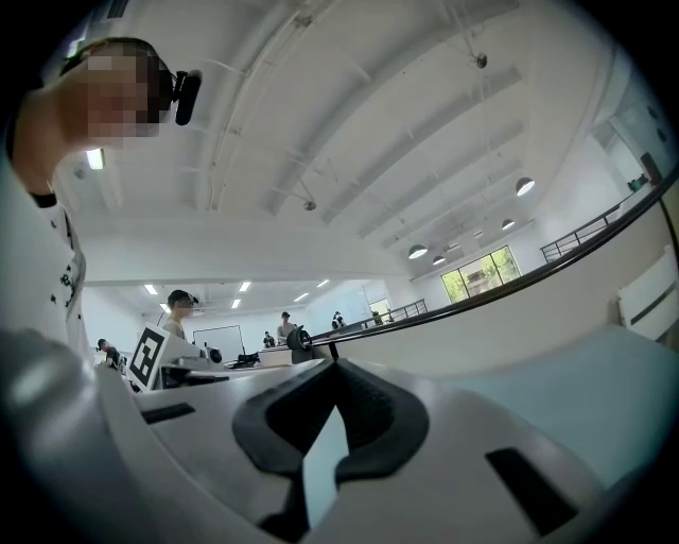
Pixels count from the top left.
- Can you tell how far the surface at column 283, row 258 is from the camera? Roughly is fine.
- 2.9 meters.
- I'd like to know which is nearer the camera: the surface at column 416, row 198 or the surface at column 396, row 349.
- The surface at column 396, row 349.
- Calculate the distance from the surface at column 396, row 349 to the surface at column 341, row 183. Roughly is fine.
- 3.3 meters.
